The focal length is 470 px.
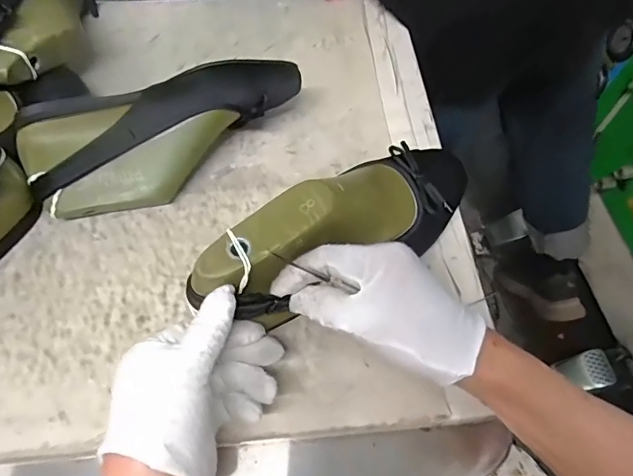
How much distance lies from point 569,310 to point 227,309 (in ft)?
3.234

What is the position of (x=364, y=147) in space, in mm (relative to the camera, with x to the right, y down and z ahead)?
(47, -88, 454)

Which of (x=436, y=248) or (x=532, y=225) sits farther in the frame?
(x=532, y=225)

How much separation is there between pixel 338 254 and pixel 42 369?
0.239 m

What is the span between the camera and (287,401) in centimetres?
33.6

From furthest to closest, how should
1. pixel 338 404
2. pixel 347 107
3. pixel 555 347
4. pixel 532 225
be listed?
pixel 555 347
pixel 532 225
pixel 347 107
pixel 338 404

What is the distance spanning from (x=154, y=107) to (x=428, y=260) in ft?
0.864

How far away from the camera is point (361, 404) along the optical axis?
334mm

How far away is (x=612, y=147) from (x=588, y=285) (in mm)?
373

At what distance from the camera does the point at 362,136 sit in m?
0.463

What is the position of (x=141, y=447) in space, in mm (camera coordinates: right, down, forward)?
(-88, 106, 235)

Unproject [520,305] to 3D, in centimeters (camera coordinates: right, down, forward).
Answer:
(53.9, 17.8, 123.0)

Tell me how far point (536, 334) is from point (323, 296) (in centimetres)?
111.2

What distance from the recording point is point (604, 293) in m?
1.160

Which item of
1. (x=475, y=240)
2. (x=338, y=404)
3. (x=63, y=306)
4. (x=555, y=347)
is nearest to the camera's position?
(x=338, y=404)

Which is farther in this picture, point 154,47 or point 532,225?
point 532,225

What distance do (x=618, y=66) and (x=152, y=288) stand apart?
104.9 centimetres

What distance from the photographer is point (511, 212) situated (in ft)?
4.142

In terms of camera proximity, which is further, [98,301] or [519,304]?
[519,304]

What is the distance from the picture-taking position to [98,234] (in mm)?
404

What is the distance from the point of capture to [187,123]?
0.391 m

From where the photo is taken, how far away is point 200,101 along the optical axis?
39.3 centimetres

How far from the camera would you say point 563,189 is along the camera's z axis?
0.885 meters
